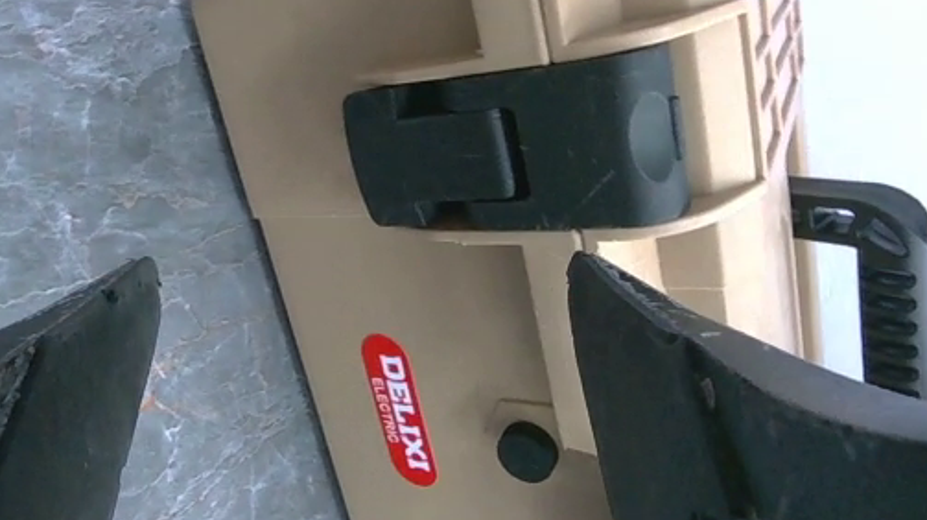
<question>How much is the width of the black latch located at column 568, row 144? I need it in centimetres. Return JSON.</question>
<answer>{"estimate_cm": 4.8}</answer>
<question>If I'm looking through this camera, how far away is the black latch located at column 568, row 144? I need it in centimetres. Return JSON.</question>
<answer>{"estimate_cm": 20.4}</answer>
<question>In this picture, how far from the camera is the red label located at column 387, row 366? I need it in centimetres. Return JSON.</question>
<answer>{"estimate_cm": 31.7}</answer>
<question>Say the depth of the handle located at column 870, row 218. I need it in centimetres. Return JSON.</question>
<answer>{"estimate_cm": 27.3}</answer>
